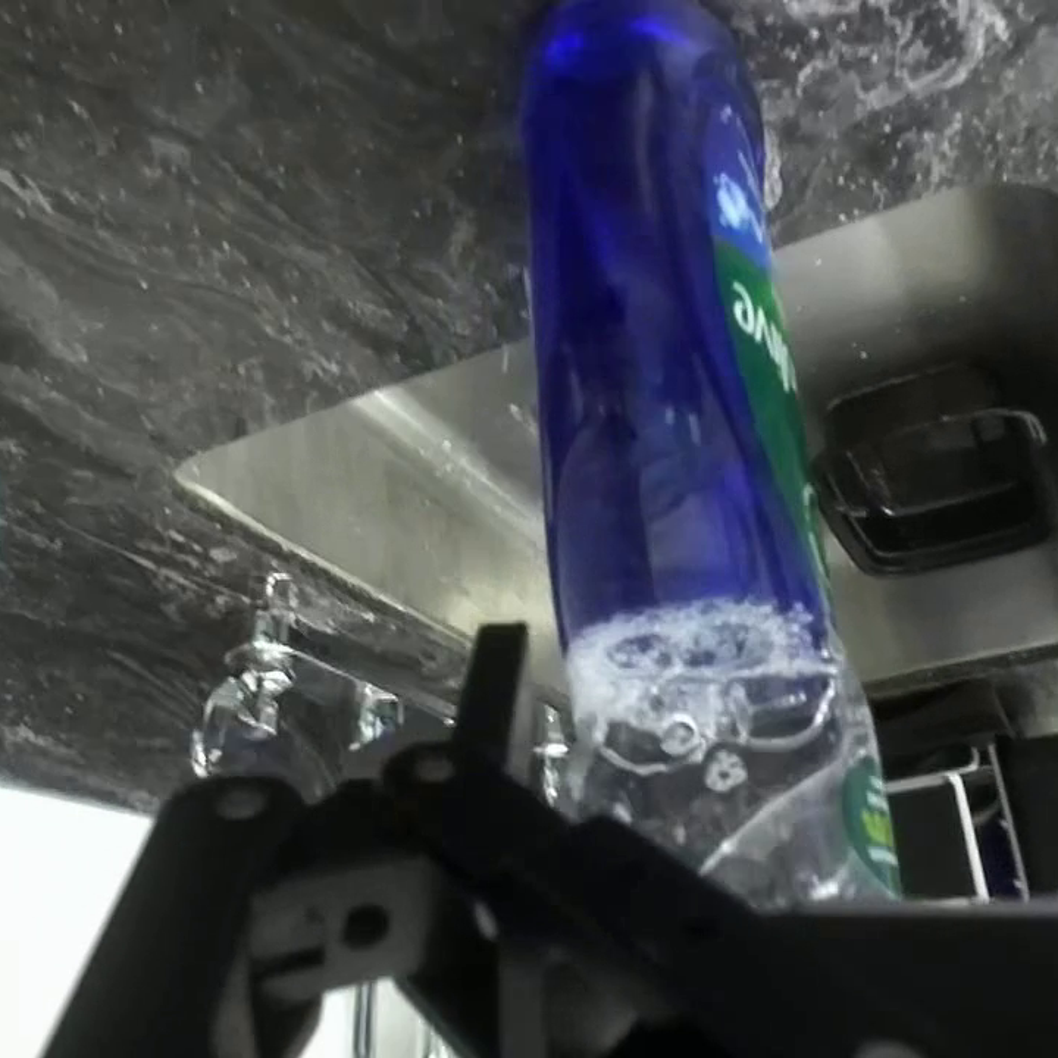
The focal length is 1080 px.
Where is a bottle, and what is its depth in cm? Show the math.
Position in the image: (644, 397)
Opposite edges: (542, 482), (799, 434)
Apparent size = sqrt((799 - 542)**2 + (482 - 434)**2) = 261 px
Physical size ~ 5.5 cm
Depth = focal length * physical size / apparent size = 1080 * 5.5 / 261 = 22.8 cm
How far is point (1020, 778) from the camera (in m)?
0.79
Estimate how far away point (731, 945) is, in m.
0.08
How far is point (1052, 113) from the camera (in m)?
0.32
